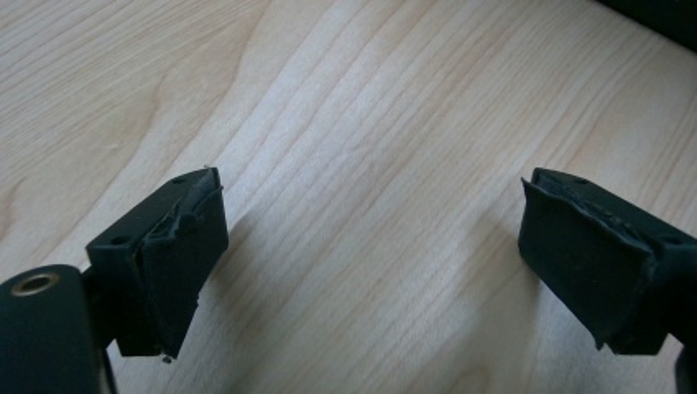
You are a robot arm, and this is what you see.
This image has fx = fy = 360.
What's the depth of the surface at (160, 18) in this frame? ~0.134 meters.
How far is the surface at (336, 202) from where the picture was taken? ~0.104 meters.
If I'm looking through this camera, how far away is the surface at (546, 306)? ~0.093 meters.
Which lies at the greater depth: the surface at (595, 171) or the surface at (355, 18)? The surface at (355, 18).
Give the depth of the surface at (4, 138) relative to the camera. ~0.112 meters.
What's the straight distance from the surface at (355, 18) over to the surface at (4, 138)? ~0.124 meters.
